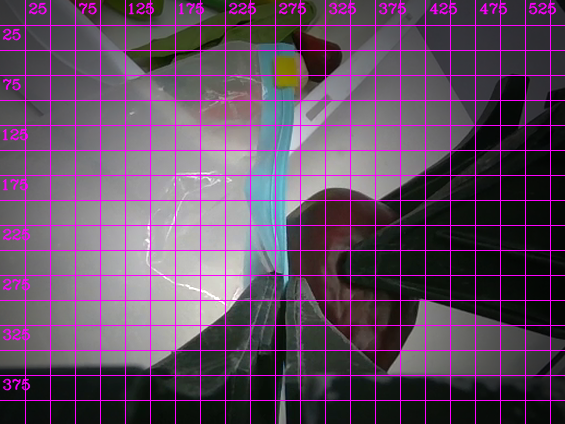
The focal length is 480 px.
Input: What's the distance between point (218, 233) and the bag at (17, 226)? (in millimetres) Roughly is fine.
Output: Approx. 144 mm.
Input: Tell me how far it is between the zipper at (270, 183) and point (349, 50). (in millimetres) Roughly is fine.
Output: Approx. 473 mm.
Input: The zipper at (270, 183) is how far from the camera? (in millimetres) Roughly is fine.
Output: Approx. 146 mm.
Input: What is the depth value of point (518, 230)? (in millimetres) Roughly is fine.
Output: Approx. 165 mm.
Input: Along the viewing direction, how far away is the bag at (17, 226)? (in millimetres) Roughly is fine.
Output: Approx. 345 mm.
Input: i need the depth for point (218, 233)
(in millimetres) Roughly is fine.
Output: Approx. 381 mm.
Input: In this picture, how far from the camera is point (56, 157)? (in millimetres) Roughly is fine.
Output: Approx. 376 mm.
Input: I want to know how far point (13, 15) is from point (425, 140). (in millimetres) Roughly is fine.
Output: Approx. 535 mm.
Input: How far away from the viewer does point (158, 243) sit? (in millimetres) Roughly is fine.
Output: Approx. 374 mm.
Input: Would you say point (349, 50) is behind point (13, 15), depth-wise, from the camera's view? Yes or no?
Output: Yes.
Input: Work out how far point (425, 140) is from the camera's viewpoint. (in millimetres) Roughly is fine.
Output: Approx. 688 mm.
